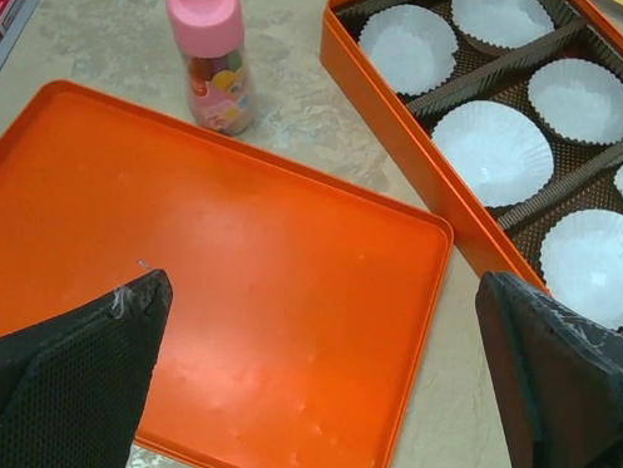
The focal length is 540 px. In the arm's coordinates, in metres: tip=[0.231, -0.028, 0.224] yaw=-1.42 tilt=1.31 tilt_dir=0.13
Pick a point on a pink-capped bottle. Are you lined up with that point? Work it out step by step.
Pink-capped bottle: at (202, 4)
Going straight down, the gripper lands at: (316, 388)
Error right in the image ≈ -0.077 m
Error up in the image ≈ 0.188 m
Image right, in the arm's axes = (cos(yaw), sin(yaw)) = (cos(-1.42), sin(-1.42)) = (0.150, -0.989)
Image up, in the arm's axes = (-sin(yaw), cos(yaw)) = (0.989, 0.150)
Move = error right · image right + error up · image up = -0.077 · (0.150, -0.989) + 0.188 · (0.989, 0.150) = (0.174, 0.104) m
New position = tip + move = (0.231, -0.028) + (0.174, 0.104) = (0.405, 0.076) m
Length of the move = √(0.174² + 0.104²) = 0.203 m
Lined up (within 0.02 m)? 0.203 ≥ 0.02, so no
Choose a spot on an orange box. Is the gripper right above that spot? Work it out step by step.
Orange box: at (498, 234)
Going straight down, the gripper lands at: (316, 388)
Error right in the image ≈ 0.107 m
Error up in the image ≈ 0.086 m
Image right, in the arm's axes = (cos(yaw), sin(yaw)) = (cos(-1.42), sin(-1.42)) = (0.150, -0.989)
Image up, in the arm's axes = (-sin(yaw), cos(yaw)) = (0.989, 0.150)
Move = error right · image right + error up · image up = 0.107 · (0.150, -0.989) + 0.086 · (0.989, 0.150) = (0.101, -0.093) m
New position = tip + move = (0.231, -0.028) + (0.101, -0.093) = (0.332, -0.121) m
Length of the move = √(0.101² + (-0.093)²) = 0.137 m
Lined up (within 0.02 m)? 0.137 ≥ 0.02, so no
